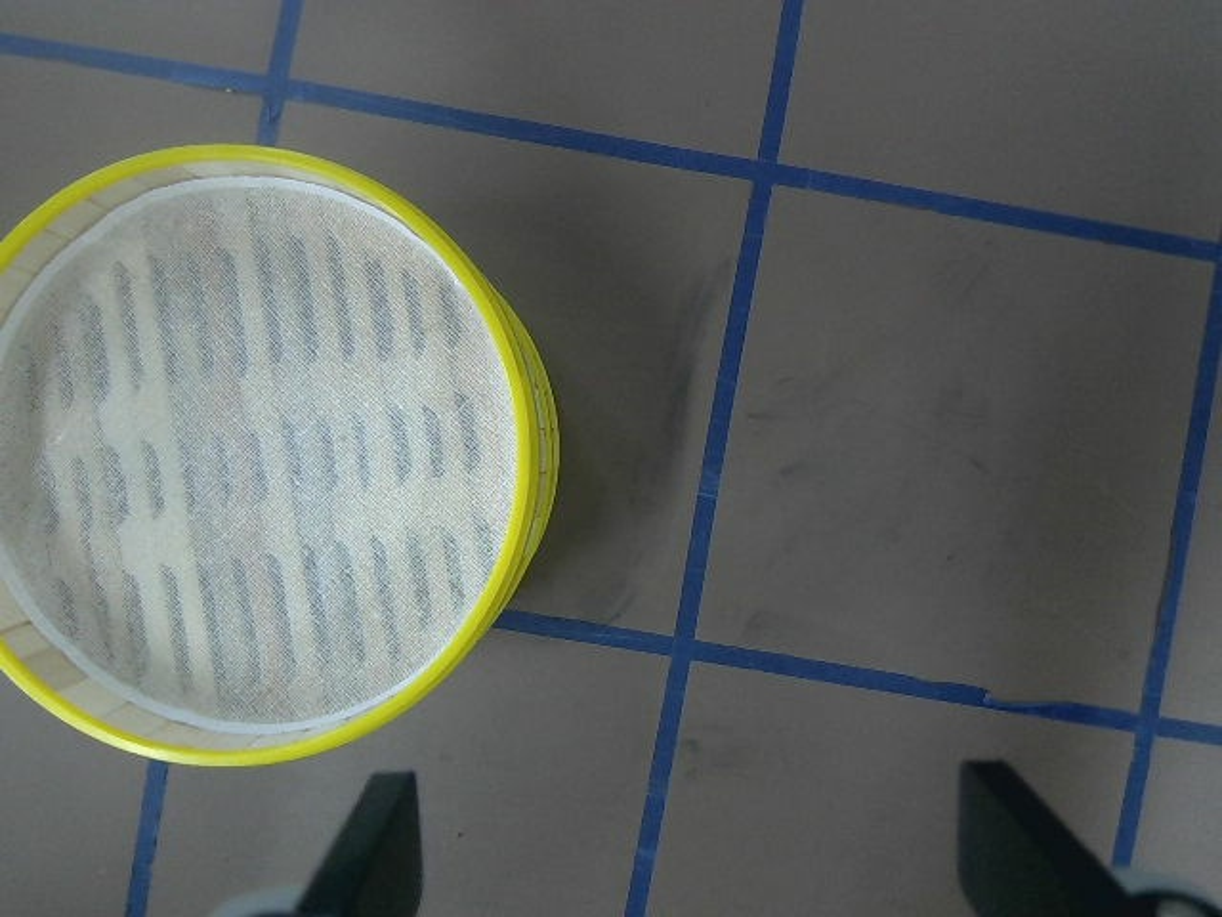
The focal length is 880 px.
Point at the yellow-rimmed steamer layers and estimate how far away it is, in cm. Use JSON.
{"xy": [251, 461], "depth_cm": 34.3}
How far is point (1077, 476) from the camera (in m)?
0.437
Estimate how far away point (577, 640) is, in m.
0.434
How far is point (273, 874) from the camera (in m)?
0.434
